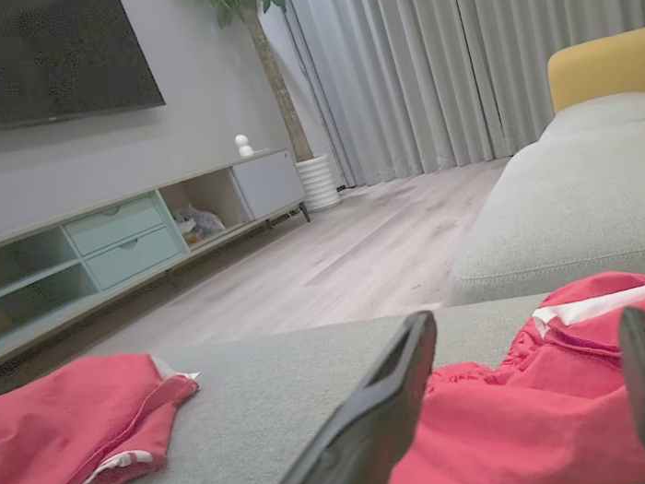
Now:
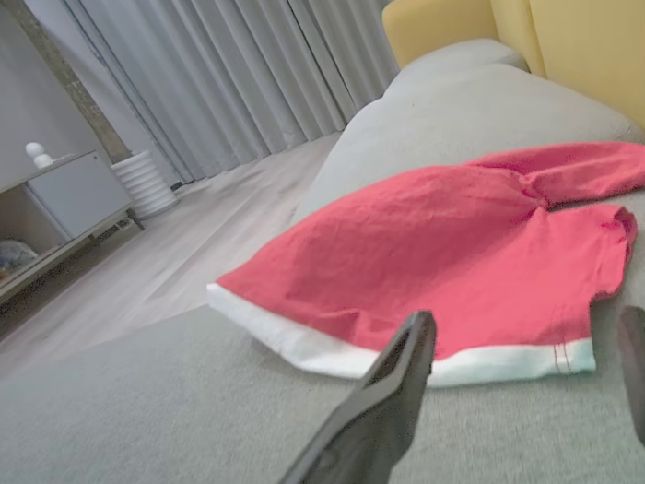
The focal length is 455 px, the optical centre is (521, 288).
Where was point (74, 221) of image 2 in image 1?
[258, 205]
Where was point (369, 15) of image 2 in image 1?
[534, 60]
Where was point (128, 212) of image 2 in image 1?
[300, 204]
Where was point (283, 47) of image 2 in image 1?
[454, 81]
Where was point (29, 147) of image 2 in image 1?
[237, 139]
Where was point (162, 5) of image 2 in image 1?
[363, 34]
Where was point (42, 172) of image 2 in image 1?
[244, 161]
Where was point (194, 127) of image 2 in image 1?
[366, 141]
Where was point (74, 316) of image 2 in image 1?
[243, 286]
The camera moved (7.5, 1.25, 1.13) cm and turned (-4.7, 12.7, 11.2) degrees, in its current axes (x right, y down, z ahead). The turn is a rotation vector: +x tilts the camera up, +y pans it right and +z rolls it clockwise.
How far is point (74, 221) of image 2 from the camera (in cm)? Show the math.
Match in image 1: (258, 205)
Lens distortion: too large to triangulate
Estimated depth ≈ 214.4 cm
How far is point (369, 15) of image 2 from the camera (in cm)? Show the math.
Match in image 1: (534, 60)
Lens distortion: small
With the camera's turn undone = (534, 60) rotated by (4.7, -12.7, -11.2) degrees = (378, 16)
Parallax in x = 378 − 369 = 9 px, too small to triangulate
Estimated depth ≈ 312.7 cm
